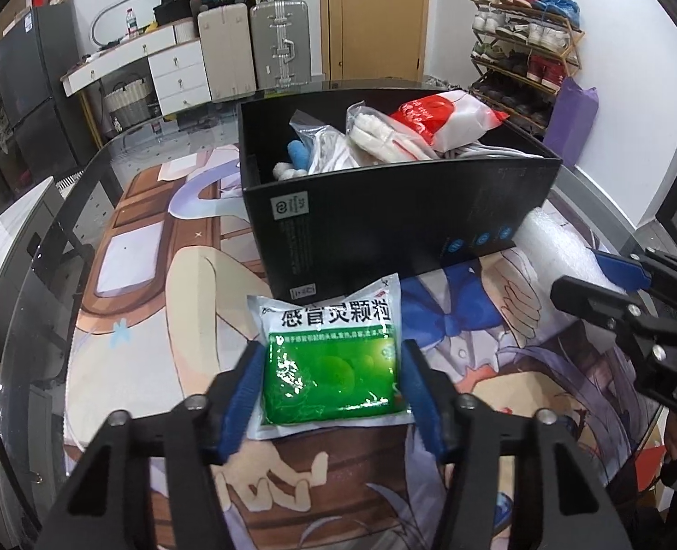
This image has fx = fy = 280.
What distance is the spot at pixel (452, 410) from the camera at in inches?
approximately 2.8 in
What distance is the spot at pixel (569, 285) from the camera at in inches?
approximately 4.1 in
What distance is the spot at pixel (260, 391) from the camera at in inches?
approximately 4.0 in
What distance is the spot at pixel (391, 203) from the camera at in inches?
approximately 4.3 in
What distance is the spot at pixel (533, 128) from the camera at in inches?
approximately 43.1 in
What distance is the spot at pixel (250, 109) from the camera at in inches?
approximately 6.2 in
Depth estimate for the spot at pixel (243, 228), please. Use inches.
approximately 7.2 in
